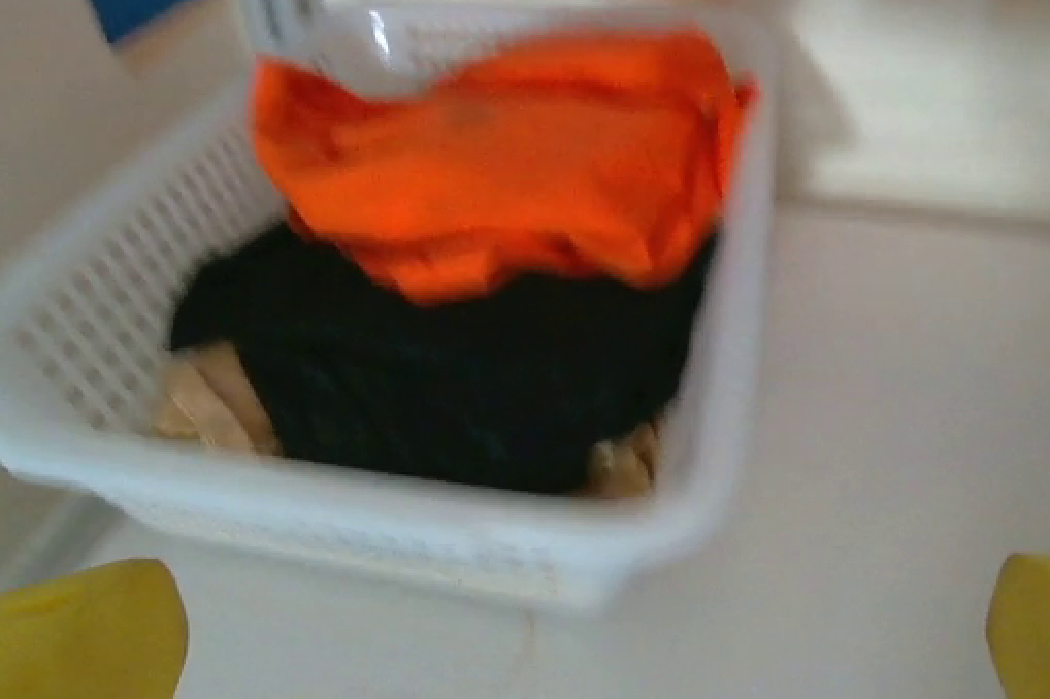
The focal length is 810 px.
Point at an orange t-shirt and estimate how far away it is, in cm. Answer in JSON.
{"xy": [508, 155], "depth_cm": 32.0}
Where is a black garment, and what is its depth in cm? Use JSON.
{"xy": [446, 361], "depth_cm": 29.3}
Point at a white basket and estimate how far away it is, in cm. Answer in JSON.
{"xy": [322, 516], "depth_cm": 20.8}
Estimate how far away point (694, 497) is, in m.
0.205
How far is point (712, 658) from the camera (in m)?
0.278
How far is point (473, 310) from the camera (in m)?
0.314
